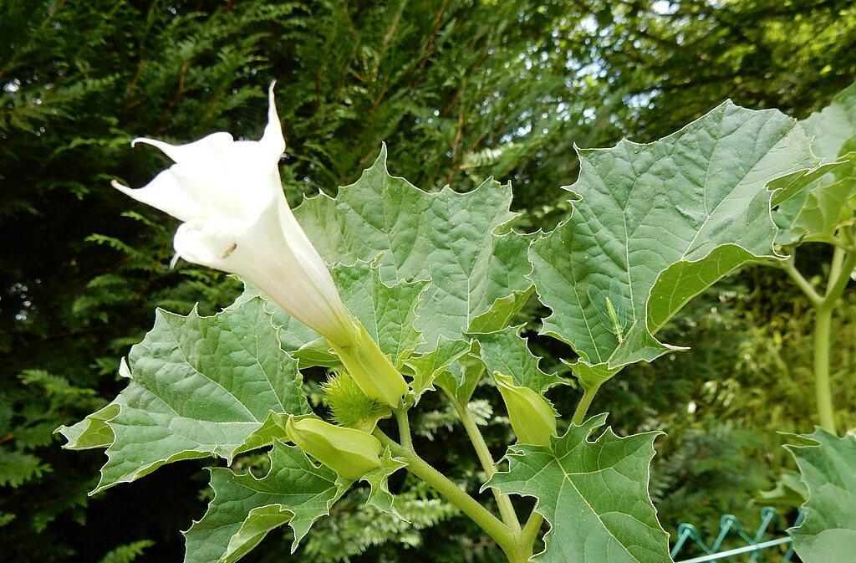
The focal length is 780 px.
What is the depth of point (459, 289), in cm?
25.9
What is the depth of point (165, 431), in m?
0.213
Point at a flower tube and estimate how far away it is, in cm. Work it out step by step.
Pixel: (258, 238)
Endpoints: (158, 140), (399, 400)
Size in pixels = sqrt((399 - 158)^2 + (400 - 140)^2) = 355 px
True size ≈ 8.1 cm
Depth = focal length * true size / size in pixels = 780 * 8.1 / 355 = 17.8 cm
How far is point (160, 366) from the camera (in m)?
0.225
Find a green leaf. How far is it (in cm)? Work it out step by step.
Pixel: (663, 229)
Endpoints: (544, 331), (783, 115)
Size in pixels = sqrt((783 - 544)^2 + (331 - 115)^2) = 322 px
True size ≈ 9.3 cm
Depth = focal length * true size / size in pixels = 780 * 9.3 / 322 = 22.5 cm
